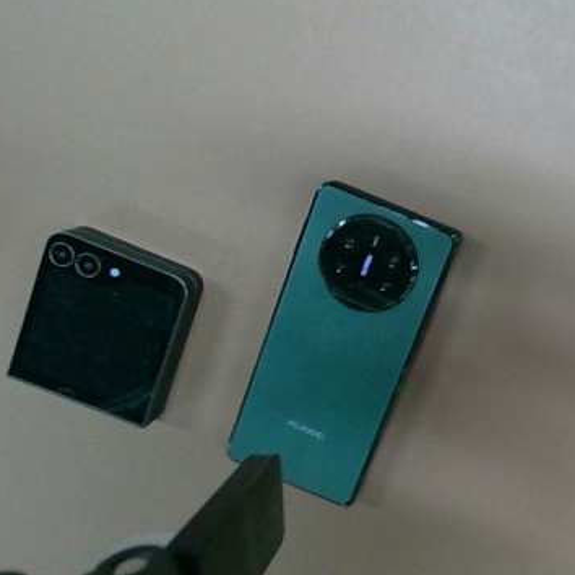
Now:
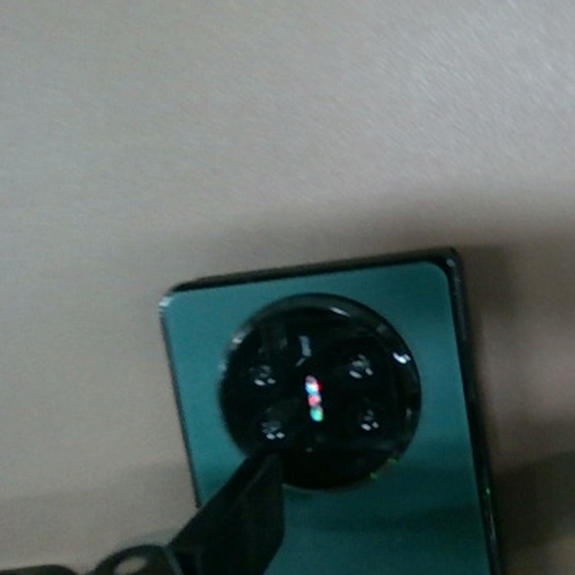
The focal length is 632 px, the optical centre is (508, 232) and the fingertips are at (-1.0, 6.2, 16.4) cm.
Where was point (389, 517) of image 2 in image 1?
[368, 333]
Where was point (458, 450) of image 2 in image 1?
[413, 324]
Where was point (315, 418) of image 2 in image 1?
[362, 273]
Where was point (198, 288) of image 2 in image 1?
[341, 188]
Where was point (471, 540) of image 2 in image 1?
[392, 372]
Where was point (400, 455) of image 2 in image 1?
[388, 309]
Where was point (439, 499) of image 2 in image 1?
[391, 339]
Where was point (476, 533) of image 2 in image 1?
[396, 371]
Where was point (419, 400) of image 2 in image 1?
[411, 290]
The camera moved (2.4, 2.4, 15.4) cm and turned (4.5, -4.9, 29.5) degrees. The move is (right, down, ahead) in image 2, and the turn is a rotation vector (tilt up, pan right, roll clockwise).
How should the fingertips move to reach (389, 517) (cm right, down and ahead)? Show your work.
Same point in image 1: (368, 333)
Lens distortion: small
Without the rotation = (368, 333) rotated by (-4.5, 4.9, -29.5) degrees = (500, 424)
Parallax in x = 500 - 389 = 111 px
Pixels from centre = 500 - 508 = -8 px
Depth = (focal length × move right - pixels from centre × move ahead) / parallax = (632 × 2.4 - (-8) × 15.4) / 111 = (1516.8 - (-123.2)) / 111 = 1640 / 111 = 14.8 cm
Right of the camera = (x - centre x) × depth / focal length = (389 - 508) × 14.8 / 632 = -2.8 cm
Down from the camera = (y - centre y) × depth / focal length = (517 - 232) × 14.8 / 632 = 6.7 cm
From the fingertips = (right, down, depth) - fingertips = (-2.8, 6.7, 14.8) - (-1.0, 6.2, 16.4) = (-1.8, 0.5, -1.6) cm
If I closed now, would that point be between the fingertips? yes
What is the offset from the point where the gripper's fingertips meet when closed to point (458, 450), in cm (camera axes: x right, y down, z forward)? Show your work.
Same point in image 1: (413, 324)
Lens distortion: small
Without the rotation = (413, 324) rotated by (-4.5, 4.9, -29.5) degrees = (535, 394)
Parallax in x = 535 - 458 = 77 px
Pixels from centre = 535 - 508 = 27 px
Depth = (focal length × move right - pixels from centre × move ahead) / parallax = (632 × 2.4 - 27 × 15.4) / 77 = (1516.8 - 415.8) / 77 = 1101 / 77 = 14.3 cm
Right of the camera = (x - centre x) × depth / focal length = (458 - 508) × 14.3 / 632 = -1.1 cm
Down from the camera = (y - centre y) × depth / focal length = (450 - 232) × 14.3 / 632 = 4.9 cm
From the fingertips = (right, down, depth) - fingertips = (-1.1, 4.9, 14.3) - (-1.0, 6.2, 16.4) = (-0.1, -1.3, -2.1) cm
If I closed now, would that point be between the fingertips? maybe
